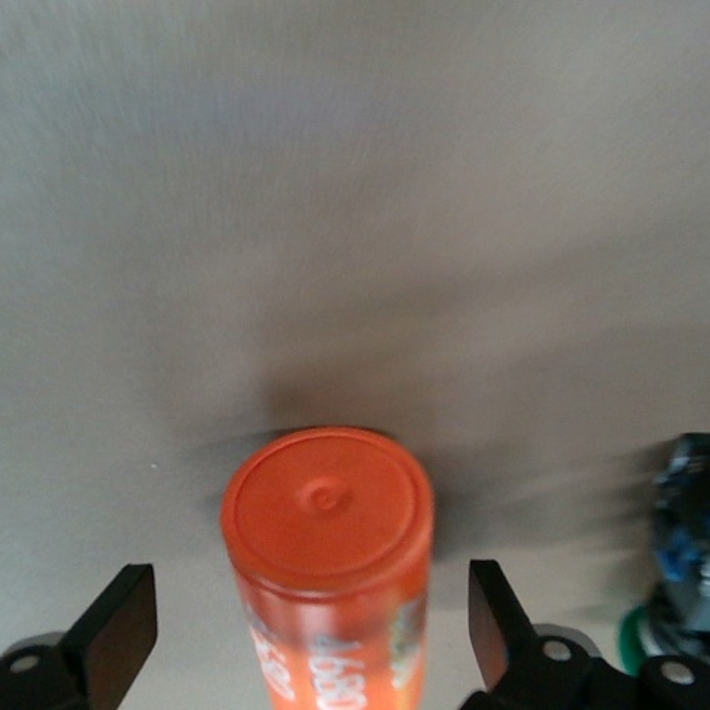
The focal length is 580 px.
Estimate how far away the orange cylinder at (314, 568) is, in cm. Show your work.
True span ≈ 4.0 cm
Edges: (234, 568), (429, 568)
Span in pixels = 429 - 234 = 195 px
Depth = focal length · true span / span in pixels = 580 · 4.0 / 195 = 11.9 cm
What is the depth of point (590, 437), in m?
0.138
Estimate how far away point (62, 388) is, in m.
0.135
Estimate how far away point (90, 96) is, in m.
0.097
